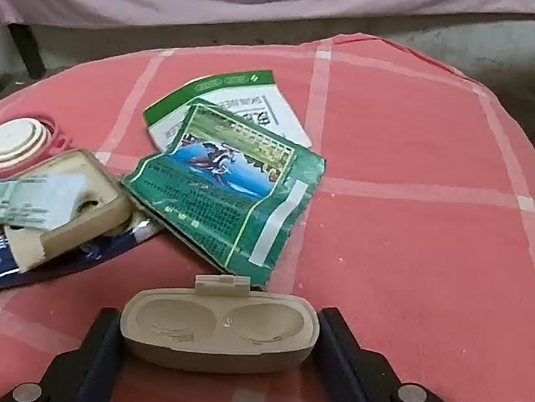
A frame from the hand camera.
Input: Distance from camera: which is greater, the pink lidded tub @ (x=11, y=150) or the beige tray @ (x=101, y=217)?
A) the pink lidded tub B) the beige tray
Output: A) the pink lidded tub
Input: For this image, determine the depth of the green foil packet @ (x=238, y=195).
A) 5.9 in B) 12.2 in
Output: A) 5.9 in
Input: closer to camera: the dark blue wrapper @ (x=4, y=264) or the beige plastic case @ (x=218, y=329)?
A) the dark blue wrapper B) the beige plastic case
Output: B) the beige plastic case
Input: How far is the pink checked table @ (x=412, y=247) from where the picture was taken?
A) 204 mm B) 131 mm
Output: B) 131 mm
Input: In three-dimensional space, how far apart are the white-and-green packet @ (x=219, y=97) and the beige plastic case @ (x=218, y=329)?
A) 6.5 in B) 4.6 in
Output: B) 4.6 in
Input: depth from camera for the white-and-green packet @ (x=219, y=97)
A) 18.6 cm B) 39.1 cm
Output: A) 18.6 cm
